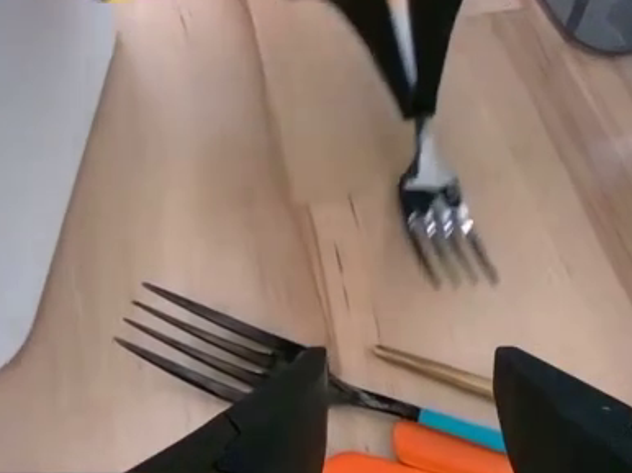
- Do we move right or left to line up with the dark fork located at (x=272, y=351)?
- Should be left.
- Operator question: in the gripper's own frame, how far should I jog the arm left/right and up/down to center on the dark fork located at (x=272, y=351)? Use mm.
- The gripper should go 43 mm left and 30 mm down.
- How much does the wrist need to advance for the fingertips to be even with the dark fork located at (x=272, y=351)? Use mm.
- It's 61 mm.
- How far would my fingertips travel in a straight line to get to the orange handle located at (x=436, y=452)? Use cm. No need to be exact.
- Roughly 7 cm.
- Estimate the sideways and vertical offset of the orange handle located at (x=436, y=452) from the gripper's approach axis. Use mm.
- It's 10 mm right and 54 mm down.
